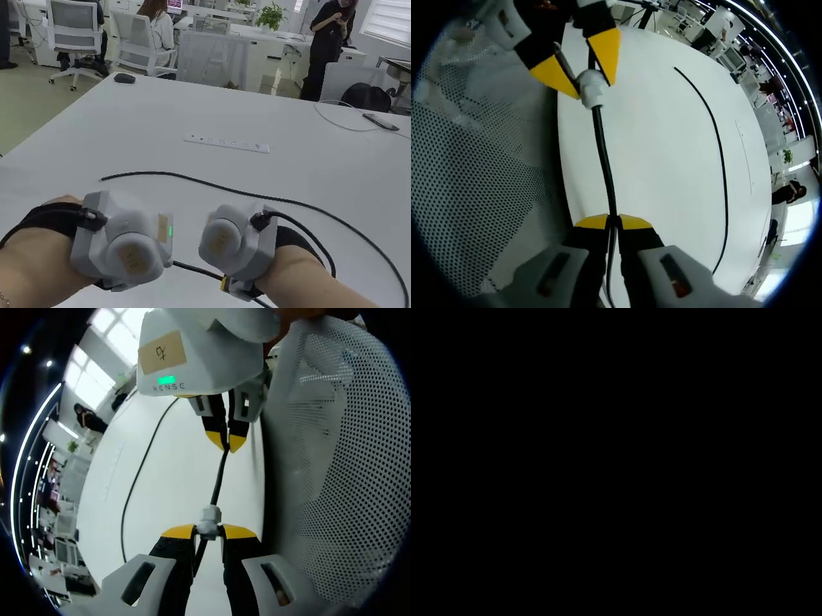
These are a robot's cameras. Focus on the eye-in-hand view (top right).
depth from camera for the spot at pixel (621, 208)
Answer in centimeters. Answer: Maybe 18.2 centimeters.
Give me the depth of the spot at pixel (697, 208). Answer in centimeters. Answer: Roughly 21.6 centimeters.
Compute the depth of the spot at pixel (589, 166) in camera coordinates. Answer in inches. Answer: Looks like 7.3 inches.
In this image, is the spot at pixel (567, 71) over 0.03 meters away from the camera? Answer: yep
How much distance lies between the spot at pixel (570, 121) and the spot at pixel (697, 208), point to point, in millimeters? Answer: approx 274 millimeters
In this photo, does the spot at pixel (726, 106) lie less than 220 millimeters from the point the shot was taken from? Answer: nope
